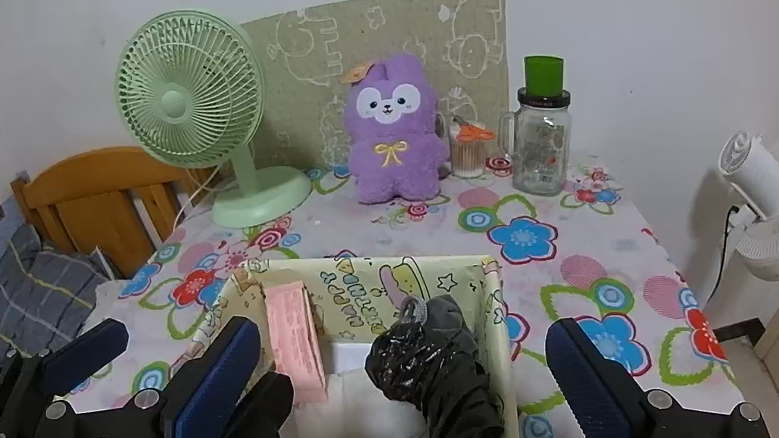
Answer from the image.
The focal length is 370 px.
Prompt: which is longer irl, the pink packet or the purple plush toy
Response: The purple plush toy.

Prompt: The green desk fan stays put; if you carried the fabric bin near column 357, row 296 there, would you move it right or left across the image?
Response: Left.

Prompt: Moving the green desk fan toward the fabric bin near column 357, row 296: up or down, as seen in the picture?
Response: Down.

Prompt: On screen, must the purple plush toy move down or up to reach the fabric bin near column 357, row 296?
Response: Down.

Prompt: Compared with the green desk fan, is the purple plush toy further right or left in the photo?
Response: Right.

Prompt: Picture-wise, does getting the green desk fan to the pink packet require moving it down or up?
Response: Down.

